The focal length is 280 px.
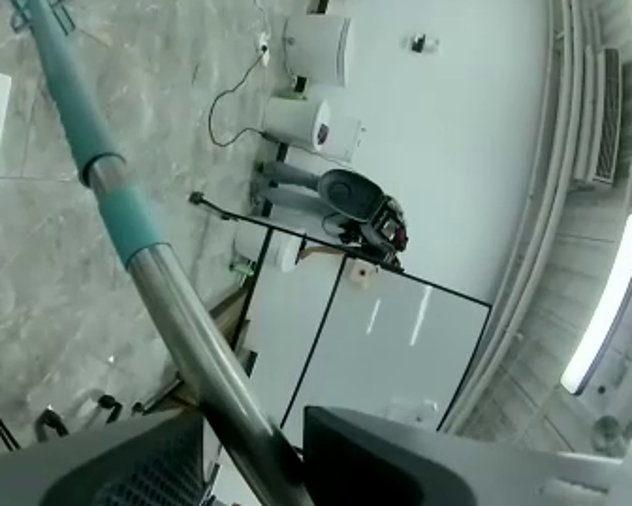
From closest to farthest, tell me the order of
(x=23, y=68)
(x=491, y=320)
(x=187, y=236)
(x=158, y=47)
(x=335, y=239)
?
(x=23, y=68) → (x=158, y=47) → (x=187, y=236) → (x=335, y=239) → (x=491, y=320)

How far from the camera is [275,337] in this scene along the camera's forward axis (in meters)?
2.912

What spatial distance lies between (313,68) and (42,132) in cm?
218.0

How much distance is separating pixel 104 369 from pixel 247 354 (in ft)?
6.837

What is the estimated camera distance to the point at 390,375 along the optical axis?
5.176ft

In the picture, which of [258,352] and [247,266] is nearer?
[247,266]

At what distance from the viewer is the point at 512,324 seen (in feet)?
7.912

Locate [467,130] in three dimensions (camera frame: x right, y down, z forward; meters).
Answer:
(1.493, -1.180, 2.626)

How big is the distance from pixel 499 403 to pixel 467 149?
2.393m

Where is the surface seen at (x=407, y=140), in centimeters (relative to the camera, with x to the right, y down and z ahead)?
(89.5, -107.9, 269.3)

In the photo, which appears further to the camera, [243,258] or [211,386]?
[243,258]

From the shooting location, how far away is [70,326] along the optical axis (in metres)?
0.702

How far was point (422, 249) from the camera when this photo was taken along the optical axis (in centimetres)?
281.9

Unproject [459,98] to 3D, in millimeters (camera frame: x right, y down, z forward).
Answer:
(1442, -1494, 2587)

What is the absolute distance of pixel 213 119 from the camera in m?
1.298

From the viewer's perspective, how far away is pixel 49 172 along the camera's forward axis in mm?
512

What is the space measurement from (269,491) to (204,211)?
62.65 inches

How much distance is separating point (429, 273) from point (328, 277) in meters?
1.022

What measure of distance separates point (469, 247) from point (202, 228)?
2497mm

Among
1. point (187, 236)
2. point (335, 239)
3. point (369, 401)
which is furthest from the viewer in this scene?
point (335, 239)

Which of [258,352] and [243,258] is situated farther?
[258,352]

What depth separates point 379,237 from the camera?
2070 millimetres

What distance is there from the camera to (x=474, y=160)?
2.658m
